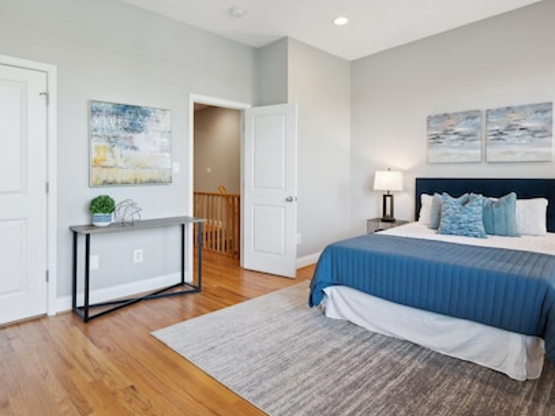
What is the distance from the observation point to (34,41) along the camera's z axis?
2.92 metres

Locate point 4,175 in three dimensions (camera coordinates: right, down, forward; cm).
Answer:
(-222, -28, 289)

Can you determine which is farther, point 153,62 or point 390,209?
point 390,209

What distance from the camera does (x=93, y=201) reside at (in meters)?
3.25

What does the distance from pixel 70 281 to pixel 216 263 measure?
2.01 m

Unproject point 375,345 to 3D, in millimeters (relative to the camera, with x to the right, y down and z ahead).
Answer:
(716, 985, 2581)

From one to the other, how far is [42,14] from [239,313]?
10.3 ft

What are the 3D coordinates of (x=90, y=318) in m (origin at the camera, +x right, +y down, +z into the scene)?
(-1.59, 0.93, 3.11)

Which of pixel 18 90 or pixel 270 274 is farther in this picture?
pixel 270 274

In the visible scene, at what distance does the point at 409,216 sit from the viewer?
4708 mm

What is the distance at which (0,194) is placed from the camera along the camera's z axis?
2.89 metres

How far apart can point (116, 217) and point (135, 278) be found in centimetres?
69

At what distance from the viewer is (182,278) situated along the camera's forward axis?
161 inches

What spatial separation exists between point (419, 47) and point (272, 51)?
1.97 metres

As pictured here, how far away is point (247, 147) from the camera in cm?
450

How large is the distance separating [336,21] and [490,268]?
305 cm

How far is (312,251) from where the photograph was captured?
15.9ft

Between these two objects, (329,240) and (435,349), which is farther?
(329,240)

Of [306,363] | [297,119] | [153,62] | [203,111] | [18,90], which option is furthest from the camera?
[203,111]

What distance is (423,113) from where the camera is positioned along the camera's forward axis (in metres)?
4.46

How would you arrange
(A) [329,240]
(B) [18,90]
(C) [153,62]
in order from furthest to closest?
1. (A) [329,240]
2. (C) [153,62]
3. (B) [18,90]

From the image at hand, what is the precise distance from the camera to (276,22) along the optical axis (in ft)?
12.6

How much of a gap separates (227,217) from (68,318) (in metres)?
2.87
